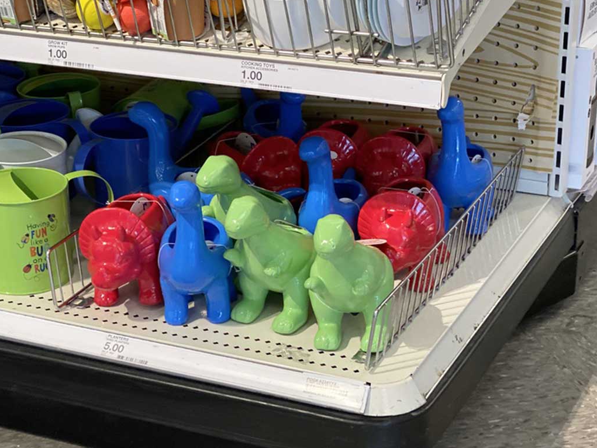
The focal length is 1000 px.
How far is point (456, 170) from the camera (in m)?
1.562
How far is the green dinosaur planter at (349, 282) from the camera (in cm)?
127.7
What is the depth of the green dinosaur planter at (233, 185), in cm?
141.3
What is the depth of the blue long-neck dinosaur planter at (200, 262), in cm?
136.7
